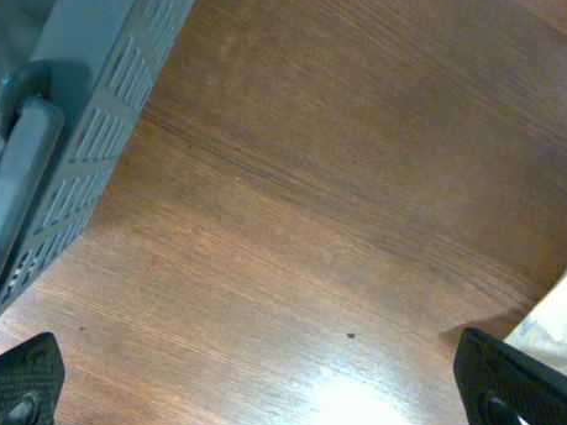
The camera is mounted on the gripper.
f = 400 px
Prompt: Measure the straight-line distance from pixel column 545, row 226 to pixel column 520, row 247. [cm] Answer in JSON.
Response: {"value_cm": 3.5}

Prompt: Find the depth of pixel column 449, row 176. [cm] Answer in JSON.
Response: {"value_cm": 40.9}

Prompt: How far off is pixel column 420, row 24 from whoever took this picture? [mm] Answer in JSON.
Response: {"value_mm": 388}

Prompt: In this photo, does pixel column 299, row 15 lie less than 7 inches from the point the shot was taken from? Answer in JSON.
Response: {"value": false}

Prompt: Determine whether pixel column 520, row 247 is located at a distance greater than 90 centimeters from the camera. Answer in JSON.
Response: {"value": false}

